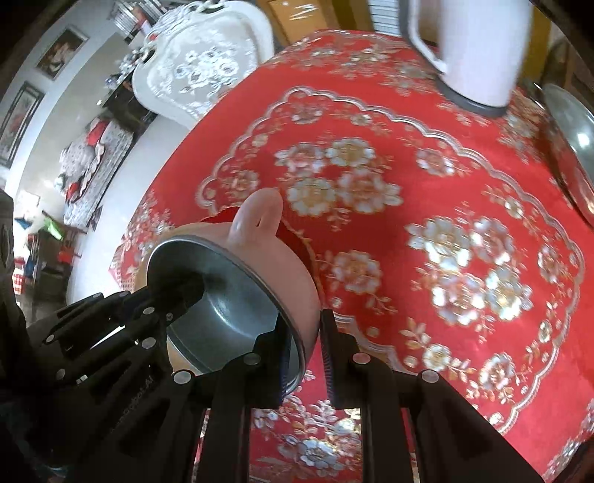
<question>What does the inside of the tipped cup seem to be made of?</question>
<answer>It looks like smooth, silvery metal, probably stainless steel.</answer>
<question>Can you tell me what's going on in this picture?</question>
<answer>A black gripper is at a pale pink cup tipped on its side on a table with a red floral covering, with a chair and a seating area in the background.</answer>
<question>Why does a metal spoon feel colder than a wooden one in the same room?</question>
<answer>Metal conducts heat away from your hand much faster than wood does, so it feels colder even at the same temperature.</answer>
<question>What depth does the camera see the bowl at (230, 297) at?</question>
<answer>14.0 cm</answer>
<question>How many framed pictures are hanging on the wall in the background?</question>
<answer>Two</answer>
